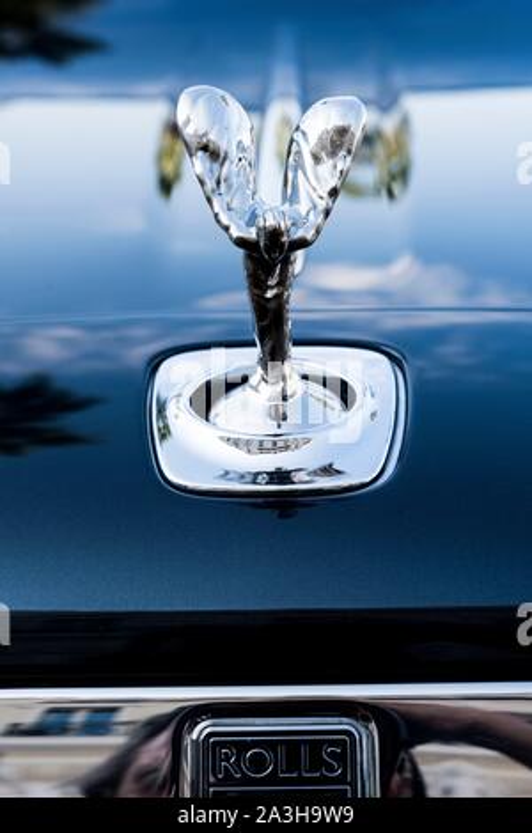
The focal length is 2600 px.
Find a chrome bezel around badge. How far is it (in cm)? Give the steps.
Location: (286, 445)
Endpoints: (153, 428), (405, 420)
Apparent size = sqrt((405 - 153)^2 + (428 - 420)^2) = 252 px
Real size: about 9.3 cm
Depth = focal length * real size / apparent size = 2600 * 9.3 / 252 = 96.0 cm
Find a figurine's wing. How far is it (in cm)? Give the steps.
Location: (222, 158)
Endpoints: (201, 87), (249, 249)
Apparent size = sqrt((249 - 201)^2 + (249 - 87)^2) = 169 px
Real size: about 6.1 cm
Depth = focal length * real size / apparent size = 2600 * 6.1 / 169 = 93.8 cm
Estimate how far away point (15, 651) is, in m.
0.929
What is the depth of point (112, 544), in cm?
92.4
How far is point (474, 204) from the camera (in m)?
1.145
